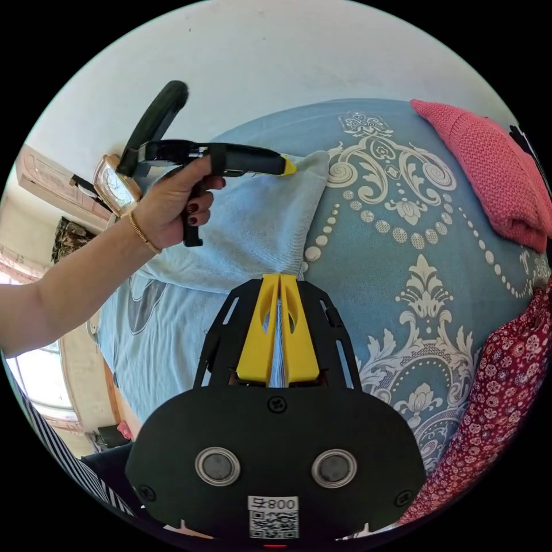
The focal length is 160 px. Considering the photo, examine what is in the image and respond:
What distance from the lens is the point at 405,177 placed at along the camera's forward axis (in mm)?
181

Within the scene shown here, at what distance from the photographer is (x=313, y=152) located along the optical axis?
0.258m

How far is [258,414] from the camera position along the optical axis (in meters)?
0.042

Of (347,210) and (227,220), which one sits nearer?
(347,210)

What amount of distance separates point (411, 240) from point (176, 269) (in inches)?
17.41

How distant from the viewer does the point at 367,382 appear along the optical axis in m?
0.151

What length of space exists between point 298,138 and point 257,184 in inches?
6.31

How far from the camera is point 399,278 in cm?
16.5

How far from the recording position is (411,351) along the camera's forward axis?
0.138m

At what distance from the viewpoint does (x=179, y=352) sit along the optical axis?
0.279 m

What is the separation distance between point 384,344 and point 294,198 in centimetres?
24.6

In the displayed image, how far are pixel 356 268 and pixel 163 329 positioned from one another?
417 millimetres

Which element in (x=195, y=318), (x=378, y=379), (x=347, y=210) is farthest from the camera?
(x=195, y=318)

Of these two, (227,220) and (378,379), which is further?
(227,220)

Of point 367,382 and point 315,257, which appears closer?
point 367,382

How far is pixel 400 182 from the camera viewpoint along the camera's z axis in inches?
7.21

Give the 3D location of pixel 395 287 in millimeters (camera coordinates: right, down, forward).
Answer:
(142, 9, 165)

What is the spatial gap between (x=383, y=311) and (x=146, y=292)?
22.25 inches

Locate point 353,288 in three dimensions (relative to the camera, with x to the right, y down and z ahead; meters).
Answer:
(0.093, 0.010, 0.186)

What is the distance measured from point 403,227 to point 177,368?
1.551 ft

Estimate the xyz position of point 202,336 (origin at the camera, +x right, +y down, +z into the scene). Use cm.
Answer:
(-13.9, 10.3, 26.6)

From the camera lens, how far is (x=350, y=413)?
1.60 inches

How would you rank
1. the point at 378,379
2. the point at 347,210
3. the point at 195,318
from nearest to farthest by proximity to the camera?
the point at 378,379 < the point at 347,210 < the point at 195,318
